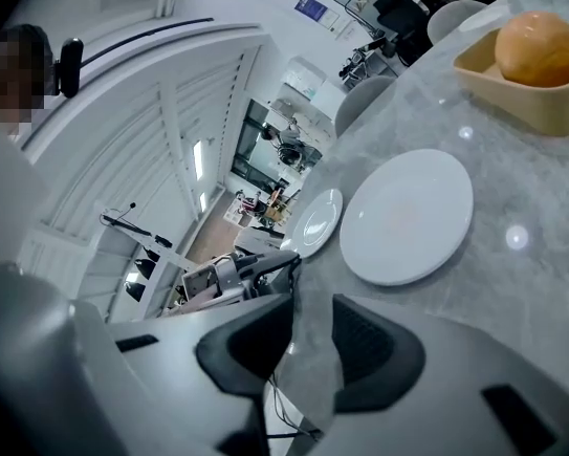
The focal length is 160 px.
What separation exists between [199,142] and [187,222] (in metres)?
3.062

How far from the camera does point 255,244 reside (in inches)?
57.67

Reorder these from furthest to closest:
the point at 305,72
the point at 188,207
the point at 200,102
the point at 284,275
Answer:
the point at 188,207, the point at 200,102, the point at 305,72, the point at 284,275

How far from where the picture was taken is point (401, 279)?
0.098m

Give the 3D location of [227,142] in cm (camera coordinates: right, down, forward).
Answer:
(-164.9, -236.4, 404.5)

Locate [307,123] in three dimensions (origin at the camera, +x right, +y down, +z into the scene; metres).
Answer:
(0.367, -1.903, 2.504)

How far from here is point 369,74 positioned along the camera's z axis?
4.935 ft

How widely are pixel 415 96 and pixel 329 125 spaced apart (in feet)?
8.986

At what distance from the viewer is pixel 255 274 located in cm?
24.2

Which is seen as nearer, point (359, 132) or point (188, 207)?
point (359, 132)

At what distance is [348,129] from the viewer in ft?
1.411

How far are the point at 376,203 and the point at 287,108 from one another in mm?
3062

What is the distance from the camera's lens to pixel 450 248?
72 millimetres

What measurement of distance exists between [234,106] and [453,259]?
4270mm

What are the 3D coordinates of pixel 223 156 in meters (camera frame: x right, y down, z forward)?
(-1.893, -2.118, 4.478)

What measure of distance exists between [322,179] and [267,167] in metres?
4.430

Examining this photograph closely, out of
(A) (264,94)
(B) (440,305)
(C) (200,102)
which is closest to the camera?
(B) (440,305)

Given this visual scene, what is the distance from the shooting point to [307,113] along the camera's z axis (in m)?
2.349

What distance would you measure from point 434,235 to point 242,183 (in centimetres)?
522.0

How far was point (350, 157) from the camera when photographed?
1.019ft

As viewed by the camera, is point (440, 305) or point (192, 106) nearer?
point (440, 305)

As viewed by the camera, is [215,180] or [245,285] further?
[215,180]

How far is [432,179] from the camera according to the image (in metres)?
0.105
